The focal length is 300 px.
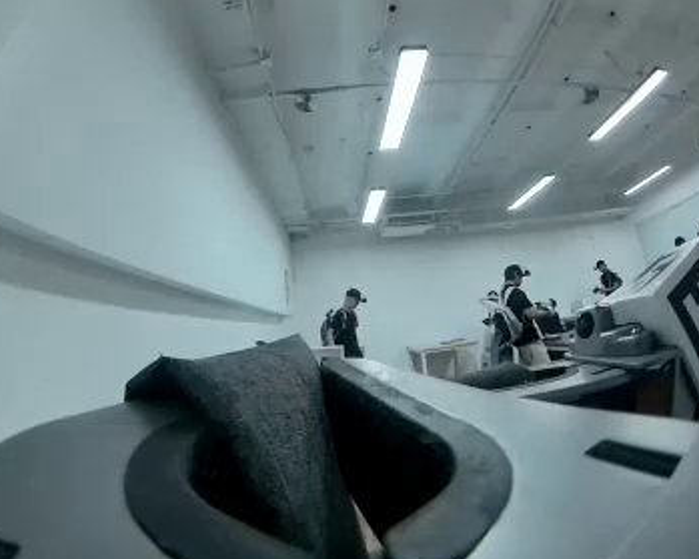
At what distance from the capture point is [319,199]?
4537mm

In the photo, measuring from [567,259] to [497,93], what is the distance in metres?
4.372

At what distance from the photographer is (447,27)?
77.53 inches

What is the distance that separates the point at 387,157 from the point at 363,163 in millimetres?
333

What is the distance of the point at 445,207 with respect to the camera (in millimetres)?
5215

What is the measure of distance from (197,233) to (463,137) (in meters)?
3.481

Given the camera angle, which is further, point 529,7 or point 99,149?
point 529,7

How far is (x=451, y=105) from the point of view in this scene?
2969mm

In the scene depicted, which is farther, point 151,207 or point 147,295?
point 147,295

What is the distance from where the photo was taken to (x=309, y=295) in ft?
17.354

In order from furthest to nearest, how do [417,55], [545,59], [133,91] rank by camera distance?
[545,59]
[417,55]
[133,91]

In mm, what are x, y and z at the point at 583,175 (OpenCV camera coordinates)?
(4650, -1799, 5066)

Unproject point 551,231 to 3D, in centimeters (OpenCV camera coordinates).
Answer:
(418.0, -83.0, 575.7)

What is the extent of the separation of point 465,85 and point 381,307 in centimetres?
372.5

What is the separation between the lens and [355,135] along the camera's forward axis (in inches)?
125.52

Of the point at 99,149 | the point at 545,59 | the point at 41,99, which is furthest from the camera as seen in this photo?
the point at 545,59

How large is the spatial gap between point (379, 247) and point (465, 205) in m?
1.728

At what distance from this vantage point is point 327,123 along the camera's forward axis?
9.551 feet

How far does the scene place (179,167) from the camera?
1.409 m

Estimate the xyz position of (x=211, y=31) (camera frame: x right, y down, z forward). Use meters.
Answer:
(-0.897, -1.639, 1.459)

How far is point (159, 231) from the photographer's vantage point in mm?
1231

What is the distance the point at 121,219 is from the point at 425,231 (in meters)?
5.130

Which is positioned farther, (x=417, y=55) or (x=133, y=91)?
(x=417, y=55)
